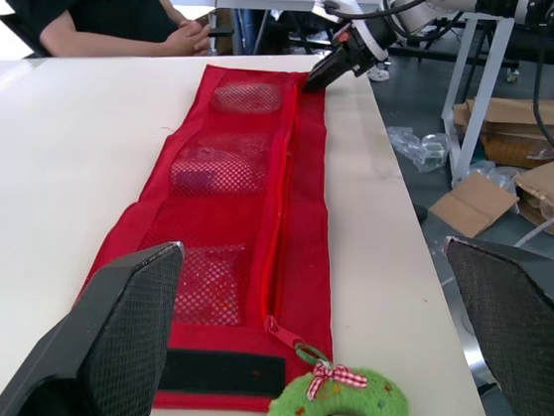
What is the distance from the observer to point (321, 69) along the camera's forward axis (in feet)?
1.671

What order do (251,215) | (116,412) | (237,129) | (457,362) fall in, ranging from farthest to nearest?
(237,129) > (251,215) > (457,362) > (116,412)

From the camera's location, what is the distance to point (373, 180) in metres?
0.389

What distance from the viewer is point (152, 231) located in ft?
1.026

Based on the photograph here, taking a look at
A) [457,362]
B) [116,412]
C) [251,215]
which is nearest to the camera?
[116,412]

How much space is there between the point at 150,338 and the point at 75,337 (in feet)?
0.064

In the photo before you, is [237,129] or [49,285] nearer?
[49,285]

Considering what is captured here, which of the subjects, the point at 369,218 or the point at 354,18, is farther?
the point at 354,18

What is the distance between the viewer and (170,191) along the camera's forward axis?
35.8cm

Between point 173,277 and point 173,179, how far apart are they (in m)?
0.284

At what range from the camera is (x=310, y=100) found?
514 millimetres

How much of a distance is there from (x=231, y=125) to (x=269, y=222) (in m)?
0.187

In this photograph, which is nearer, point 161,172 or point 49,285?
point 49,285

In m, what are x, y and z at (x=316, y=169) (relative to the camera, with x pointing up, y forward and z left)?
(0.039, 0.398, -0.040)

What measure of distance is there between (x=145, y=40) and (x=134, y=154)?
0.747 metres

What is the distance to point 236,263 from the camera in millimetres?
287

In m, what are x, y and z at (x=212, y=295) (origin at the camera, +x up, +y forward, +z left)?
(-0.060, 0.268, 0.044)

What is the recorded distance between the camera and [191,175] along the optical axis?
0.365 meters

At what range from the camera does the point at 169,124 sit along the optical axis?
48.7cm

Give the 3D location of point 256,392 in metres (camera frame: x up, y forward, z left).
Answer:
(-0.106, 0.222, 0.012)

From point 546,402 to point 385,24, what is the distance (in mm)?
465

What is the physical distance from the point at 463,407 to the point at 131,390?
21.3 cm

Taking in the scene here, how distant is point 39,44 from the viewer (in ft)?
2.940
